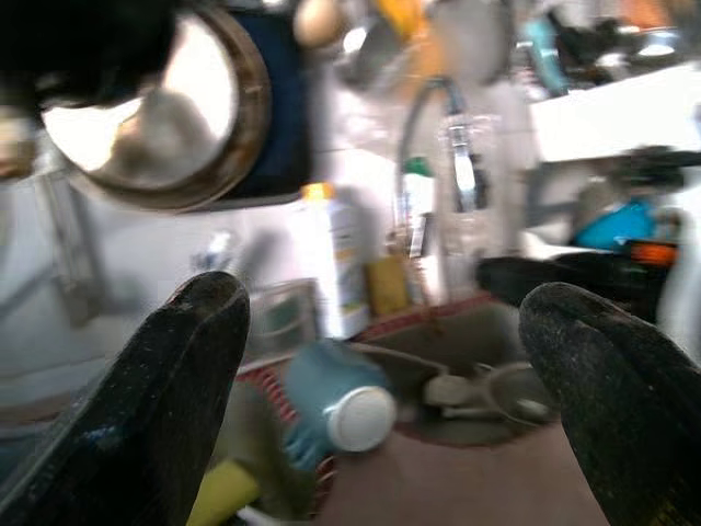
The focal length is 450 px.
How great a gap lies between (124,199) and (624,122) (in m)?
0.657

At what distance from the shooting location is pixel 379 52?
2.048 ft

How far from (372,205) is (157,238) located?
1.094ft

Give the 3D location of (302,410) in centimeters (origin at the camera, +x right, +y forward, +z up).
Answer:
(-4.2, 37.7, -12.8)

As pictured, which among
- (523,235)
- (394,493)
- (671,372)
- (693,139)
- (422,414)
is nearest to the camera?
(671,372)

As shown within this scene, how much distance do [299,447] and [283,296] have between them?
0.786ft

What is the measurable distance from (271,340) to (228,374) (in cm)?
49.1

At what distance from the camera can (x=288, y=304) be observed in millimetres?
585

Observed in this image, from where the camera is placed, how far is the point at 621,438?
69mm

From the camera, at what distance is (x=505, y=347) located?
761 millimetres

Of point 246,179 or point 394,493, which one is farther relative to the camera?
point 246,179

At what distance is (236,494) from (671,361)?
22.47 inches

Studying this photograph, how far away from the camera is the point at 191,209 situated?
61.7 centimetres

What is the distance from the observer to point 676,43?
1.667 feet

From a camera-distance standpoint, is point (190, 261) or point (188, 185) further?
point (190, 261)

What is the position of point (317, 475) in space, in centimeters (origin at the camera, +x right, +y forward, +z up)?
(-3.0, 37.2, -18.2)

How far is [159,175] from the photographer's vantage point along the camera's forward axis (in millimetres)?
534

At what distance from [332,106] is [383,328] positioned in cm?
35.3

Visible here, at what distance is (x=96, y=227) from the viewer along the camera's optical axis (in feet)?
1.878

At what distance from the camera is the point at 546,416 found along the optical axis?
0.612m

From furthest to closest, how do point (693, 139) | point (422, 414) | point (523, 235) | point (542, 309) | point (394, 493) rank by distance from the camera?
point (523, 235), point (422, 414), point (693, 139), point (394, 493), point (542, 309)

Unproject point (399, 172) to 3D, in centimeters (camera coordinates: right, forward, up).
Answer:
(7.5, 70.5, 14.1)

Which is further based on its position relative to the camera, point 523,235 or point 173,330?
point 523,235
